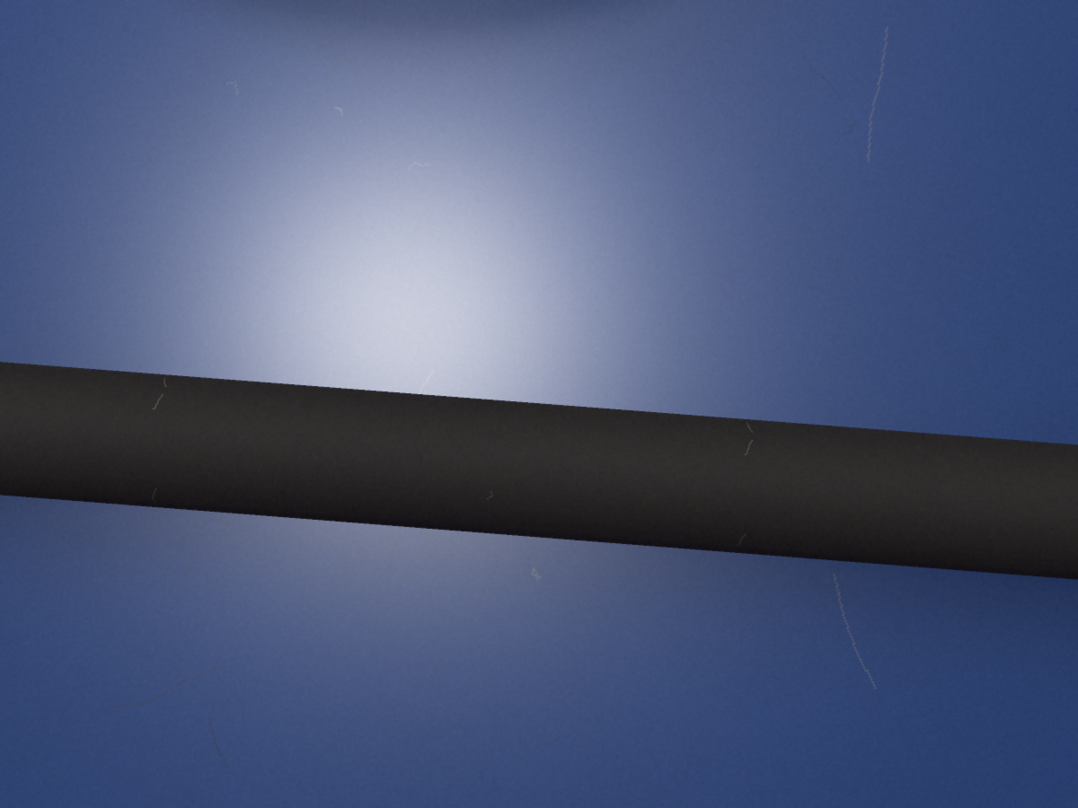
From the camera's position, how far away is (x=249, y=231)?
0.440 metres

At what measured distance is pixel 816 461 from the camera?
0.409 m

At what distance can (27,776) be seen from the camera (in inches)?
16.96

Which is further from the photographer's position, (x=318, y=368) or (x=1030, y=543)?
(x=318, y=368)

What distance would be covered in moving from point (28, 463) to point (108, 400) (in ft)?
0.061

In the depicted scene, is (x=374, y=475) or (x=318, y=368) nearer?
(x=374, y=475)

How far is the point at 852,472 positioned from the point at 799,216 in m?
0.058

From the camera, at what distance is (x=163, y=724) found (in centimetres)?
43.1

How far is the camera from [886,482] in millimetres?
408

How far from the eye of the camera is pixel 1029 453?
0.412m

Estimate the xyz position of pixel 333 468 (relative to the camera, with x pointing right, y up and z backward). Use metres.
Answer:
(-0.037, -0.012, -0.410)

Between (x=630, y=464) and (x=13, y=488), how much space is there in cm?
11.4

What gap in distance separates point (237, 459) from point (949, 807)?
5.86 inches

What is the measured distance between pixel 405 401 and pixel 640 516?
0.048 m

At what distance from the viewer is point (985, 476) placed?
408mm

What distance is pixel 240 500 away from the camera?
415 mm

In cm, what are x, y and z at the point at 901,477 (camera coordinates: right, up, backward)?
(6.5, -1.3, -40.8)

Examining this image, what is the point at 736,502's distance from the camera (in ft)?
1.340

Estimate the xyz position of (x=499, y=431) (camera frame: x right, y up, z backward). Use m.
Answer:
(-0.007, -0.005, -0.411)

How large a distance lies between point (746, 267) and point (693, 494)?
2.10 inches
